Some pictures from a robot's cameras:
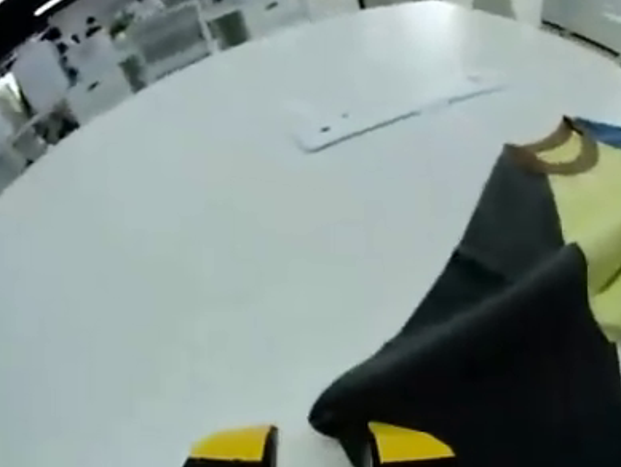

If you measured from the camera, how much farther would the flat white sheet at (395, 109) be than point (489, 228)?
138 millimeters
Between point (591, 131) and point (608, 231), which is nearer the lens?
Point (608, 231)
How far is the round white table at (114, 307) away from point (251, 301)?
129 millimeters
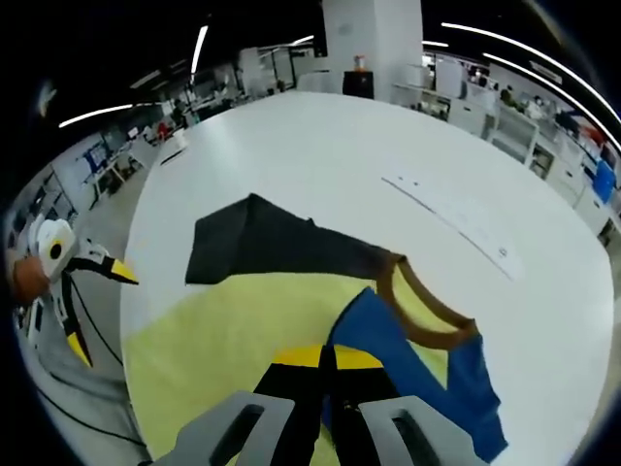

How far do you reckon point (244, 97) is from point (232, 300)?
5693 millimeters
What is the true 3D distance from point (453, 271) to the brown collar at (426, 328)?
90 millimeters
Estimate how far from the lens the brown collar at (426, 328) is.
183 millimeters
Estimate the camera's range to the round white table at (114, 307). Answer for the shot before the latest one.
245 millimeters
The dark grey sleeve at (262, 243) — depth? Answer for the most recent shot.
283 millimeters
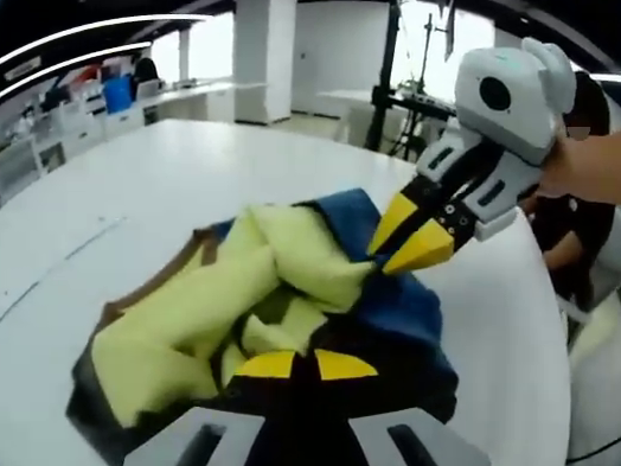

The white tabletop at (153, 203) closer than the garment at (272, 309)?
Nope
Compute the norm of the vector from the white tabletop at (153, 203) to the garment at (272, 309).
272 millimeters
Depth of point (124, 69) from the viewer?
3292 millimeters
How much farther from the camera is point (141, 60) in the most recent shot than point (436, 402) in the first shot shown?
2552 millimeters
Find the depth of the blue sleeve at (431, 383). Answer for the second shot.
143 millimeters
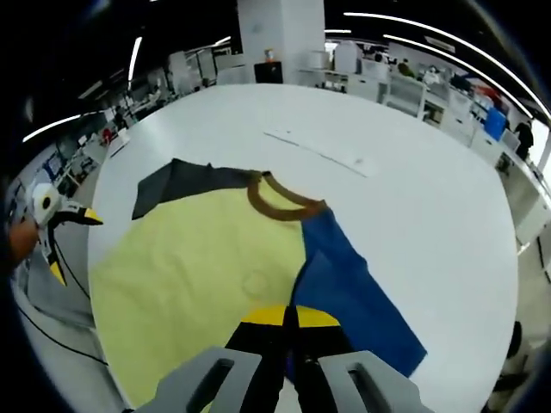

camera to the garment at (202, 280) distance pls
201 millimeters
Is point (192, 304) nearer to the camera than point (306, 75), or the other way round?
Point (192, 304)
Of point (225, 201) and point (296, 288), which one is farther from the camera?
Point (225, 201)
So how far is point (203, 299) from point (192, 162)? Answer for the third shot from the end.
586 millimeters
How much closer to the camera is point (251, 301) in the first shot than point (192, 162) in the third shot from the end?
354 millimeters
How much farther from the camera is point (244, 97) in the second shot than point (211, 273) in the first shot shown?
3688 millimeters
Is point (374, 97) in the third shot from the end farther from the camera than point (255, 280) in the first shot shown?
Yep
